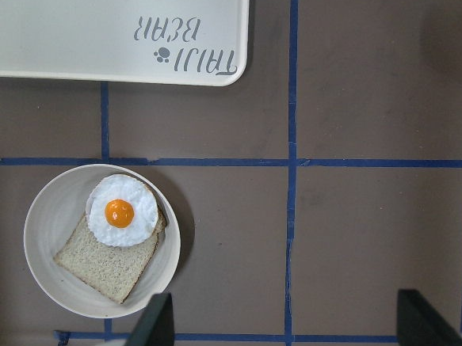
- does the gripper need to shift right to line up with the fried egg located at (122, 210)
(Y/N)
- N.
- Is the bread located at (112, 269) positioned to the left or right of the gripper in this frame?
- Left.
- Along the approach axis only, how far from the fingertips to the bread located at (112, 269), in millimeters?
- About 302 millimeters.
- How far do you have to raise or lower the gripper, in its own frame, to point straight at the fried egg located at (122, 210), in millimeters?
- Down by 29 millimeters.
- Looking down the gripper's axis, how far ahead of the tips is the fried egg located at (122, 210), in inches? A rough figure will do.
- About 11 inches.
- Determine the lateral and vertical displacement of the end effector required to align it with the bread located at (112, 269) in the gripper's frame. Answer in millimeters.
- Left by 197 millimeters, down by 109 millimeters.
